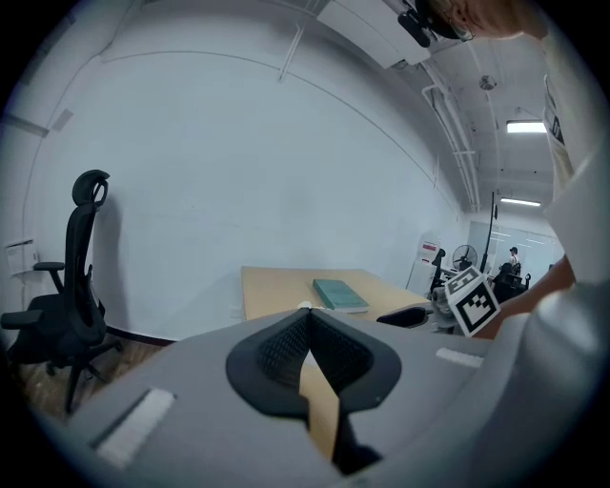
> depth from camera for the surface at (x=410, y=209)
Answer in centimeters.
150.4 centimeters.
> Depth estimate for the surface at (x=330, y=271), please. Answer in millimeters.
1019 millimeters.
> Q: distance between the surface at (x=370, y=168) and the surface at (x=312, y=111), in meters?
0.657 meters.
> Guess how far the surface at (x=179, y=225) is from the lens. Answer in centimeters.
62.3 centimeters.
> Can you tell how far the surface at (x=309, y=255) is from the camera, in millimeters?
1003 millimeters.
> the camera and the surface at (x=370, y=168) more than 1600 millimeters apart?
No.
